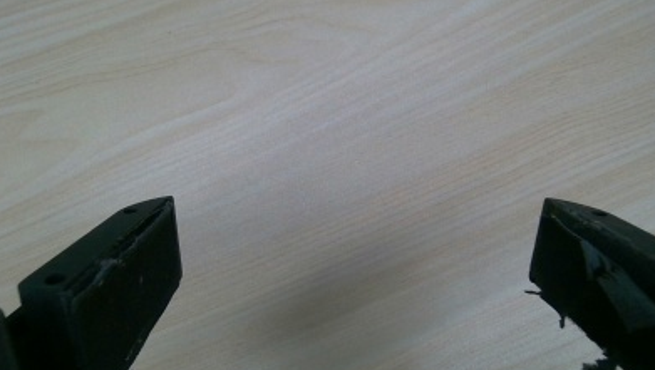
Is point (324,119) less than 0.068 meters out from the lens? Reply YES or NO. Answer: NO
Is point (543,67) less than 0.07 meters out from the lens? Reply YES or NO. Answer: NO
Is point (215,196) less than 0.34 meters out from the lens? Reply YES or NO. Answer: YES
